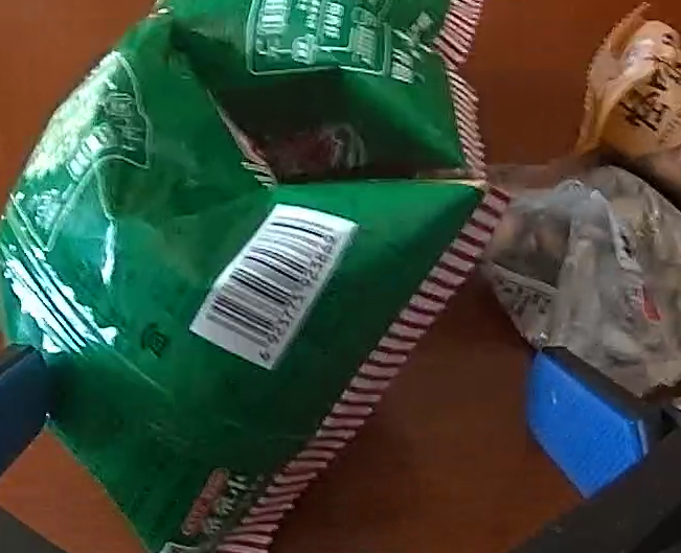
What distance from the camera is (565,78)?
0.867ft

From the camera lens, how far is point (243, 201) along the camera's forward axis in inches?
4.75

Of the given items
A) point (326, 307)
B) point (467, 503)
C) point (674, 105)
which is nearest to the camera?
point (326, 307)

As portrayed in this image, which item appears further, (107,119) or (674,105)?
(674,105)

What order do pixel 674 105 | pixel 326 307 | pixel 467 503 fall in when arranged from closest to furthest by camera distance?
pixel 326 307, pixel 467 503, pixel 674 105

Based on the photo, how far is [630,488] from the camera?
3.16 inches

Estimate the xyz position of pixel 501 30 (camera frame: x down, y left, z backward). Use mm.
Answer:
(-93, -63, -286)

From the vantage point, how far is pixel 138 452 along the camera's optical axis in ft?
0.423

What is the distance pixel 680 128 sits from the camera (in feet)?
0.689

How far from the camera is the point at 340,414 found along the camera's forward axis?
0.131 meters

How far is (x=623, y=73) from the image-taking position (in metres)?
0.210

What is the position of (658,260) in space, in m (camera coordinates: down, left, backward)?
(-0.002, -0.081, -0.187)

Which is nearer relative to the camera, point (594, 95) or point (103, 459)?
point (103, 459)

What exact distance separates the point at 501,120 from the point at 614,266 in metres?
0.088

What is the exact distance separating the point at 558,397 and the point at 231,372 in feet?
0.170

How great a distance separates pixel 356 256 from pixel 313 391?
0.93 inches

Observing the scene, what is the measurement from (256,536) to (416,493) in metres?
0.052

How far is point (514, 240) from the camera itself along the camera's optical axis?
0.195 m

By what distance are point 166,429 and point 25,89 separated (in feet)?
0.696

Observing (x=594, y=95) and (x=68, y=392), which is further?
(x=594, y=95)

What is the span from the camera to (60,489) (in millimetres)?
167

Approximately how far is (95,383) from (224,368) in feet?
0.080

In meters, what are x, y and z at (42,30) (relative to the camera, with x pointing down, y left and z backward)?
(-0.106, 0.131, -0.313)
